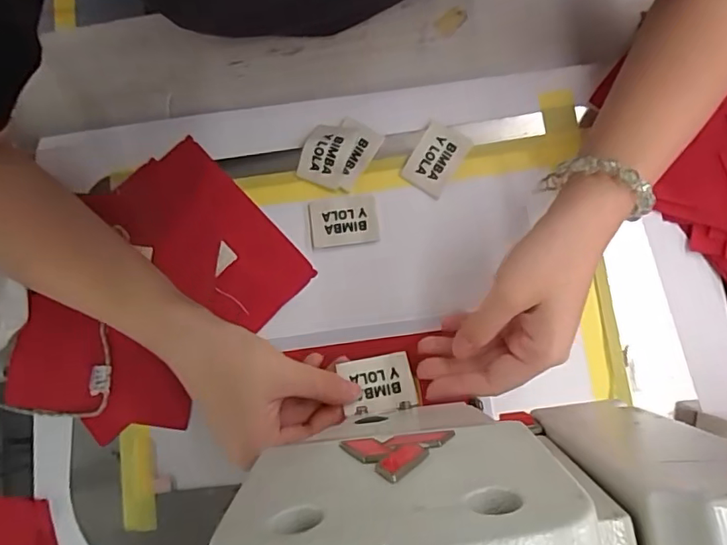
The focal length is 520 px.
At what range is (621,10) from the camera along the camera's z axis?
0.404 m

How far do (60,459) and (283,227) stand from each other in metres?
0.237

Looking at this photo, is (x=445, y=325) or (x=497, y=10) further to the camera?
(x=497, y=10)

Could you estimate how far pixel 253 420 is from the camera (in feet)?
0.968

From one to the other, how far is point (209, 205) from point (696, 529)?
35.1 centimetres

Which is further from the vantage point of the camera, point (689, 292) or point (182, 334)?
point (689, 292)

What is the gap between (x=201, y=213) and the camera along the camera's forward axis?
392 millimetres

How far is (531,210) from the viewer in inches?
14.55

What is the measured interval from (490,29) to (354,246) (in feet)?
0.679

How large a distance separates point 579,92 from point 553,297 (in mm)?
185

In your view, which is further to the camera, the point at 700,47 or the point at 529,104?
the point at 529,104

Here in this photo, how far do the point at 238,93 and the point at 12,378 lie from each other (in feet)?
0.916

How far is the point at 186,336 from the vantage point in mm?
299

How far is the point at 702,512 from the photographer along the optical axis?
122 millimetres

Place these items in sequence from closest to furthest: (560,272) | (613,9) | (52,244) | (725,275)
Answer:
(560,272), (52,244), (725,275), (613,9)

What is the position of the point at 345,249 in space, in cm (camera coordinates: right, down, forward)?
(-1.3, -1.7, 37.8)

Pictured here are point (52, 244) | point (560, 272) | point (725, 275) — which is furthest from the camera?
point (725, 275)

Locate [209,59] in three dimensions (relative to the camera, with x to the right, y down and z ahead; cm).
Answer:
(-13.0, -18.0, 42.6)

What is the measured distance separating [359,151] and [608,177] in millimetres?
174

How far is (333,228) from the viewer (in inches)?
14.96

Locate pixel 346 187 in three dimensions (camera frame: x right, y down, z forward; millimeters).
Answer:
(-13, -64, 383)

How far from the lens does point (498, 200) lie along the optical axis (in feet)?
1.237

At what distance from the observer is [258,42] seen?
0.422 m
